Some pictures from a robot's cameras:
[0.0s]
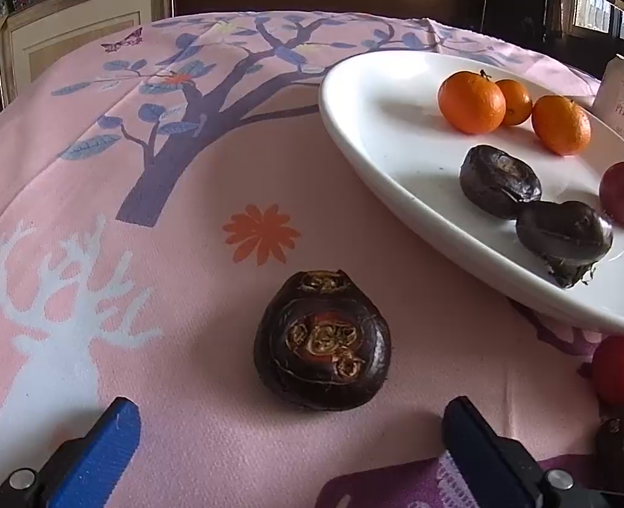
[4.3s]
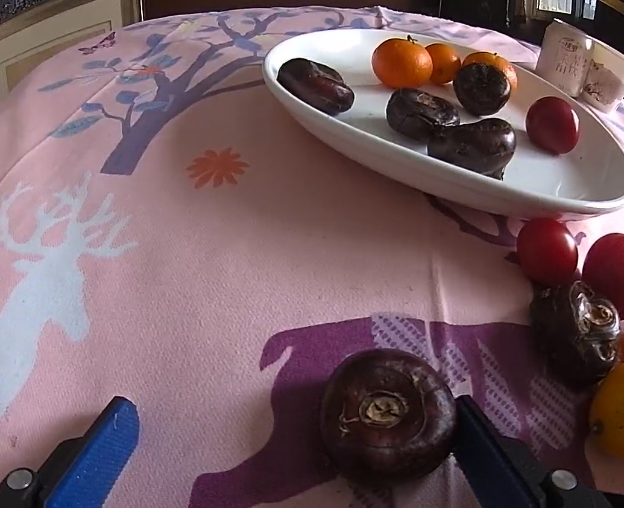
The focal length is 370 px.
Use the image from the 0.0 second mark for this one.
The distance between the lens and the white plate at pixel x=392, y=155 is 19 centimetres.
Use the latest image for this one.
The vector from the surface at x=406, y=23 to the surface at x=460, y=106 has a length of 29 centimetres.
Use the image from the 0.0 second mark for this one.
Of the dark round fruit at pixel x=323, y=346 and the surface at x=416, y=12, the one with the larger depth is the surface at x=416, y=12.
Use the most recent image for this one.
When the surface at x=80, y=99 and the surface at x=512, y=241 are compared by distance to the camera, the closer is the surface at x=512, y=241.
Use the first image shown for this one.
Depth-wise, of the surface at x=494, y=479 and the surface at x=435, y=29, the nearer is the surface at x=494, y=479.
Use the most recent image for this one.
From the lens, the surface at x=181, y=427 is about 10 centimetres away.
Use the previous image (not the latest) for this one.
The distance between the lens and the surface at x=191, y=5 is 86 centimetres.
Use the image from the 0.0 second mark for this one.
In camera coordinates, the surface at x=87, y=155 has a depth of 20 centimetres.
